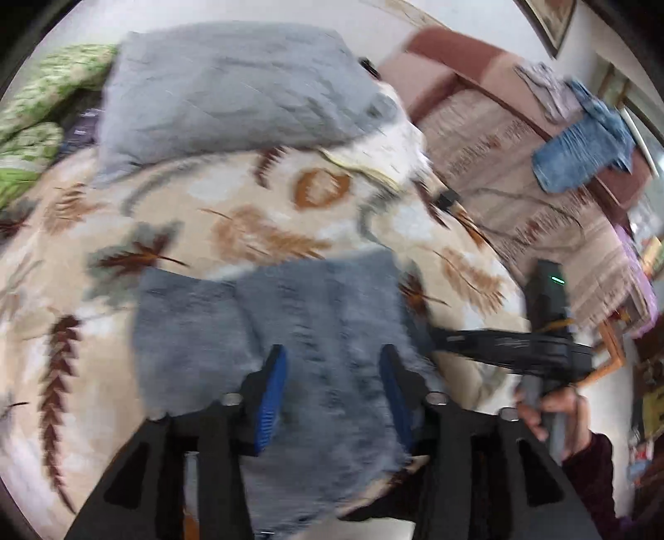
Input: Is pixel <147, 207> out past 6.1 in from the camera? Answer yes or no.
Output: yes
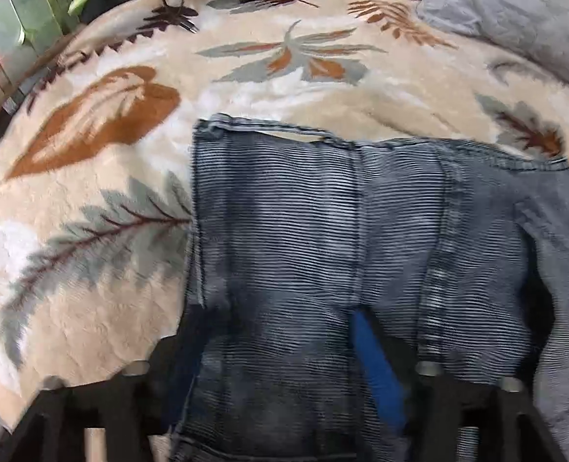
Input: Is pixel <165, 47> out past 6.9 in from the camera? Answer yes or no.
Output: yes
